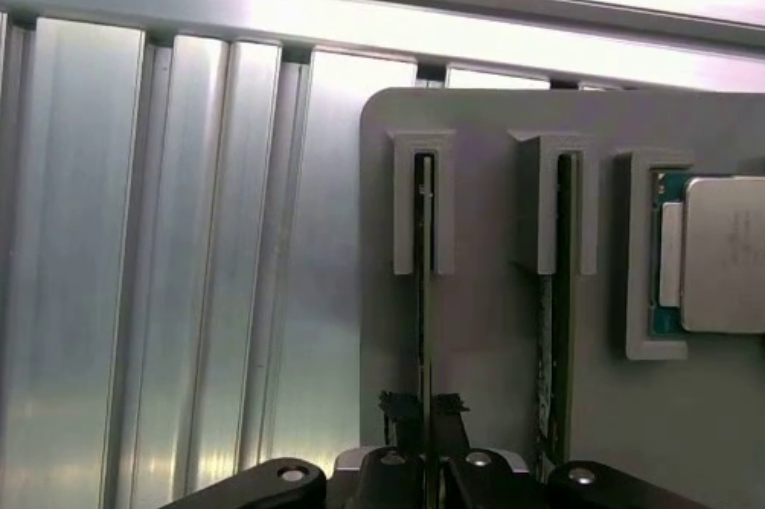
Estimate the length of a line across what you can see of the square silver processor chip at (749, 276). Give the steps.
Real span ≈ 4.2 cm
Endpoints: (748, 332), (753, 176)
Apparent span = √((753 − 748)² + (332 − 176)²) = 156 px
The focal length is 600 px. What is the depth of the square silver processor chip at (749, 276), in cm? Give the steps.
Distance from the camera = focal length × real span ÷ apparent span = 600 × 4.2 ÷ 156 = 16.2 cm
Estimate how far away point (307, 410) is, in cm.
18.1
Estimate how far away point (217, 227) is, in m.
0.179
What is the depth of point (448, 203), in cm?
14.9
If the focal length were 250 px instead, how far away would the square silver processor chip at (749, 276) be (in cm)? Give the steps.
Distance from the camera = focal length × real span ÷ apparent span = 250 × 4.2 ÷ 156 = 6.7 cm
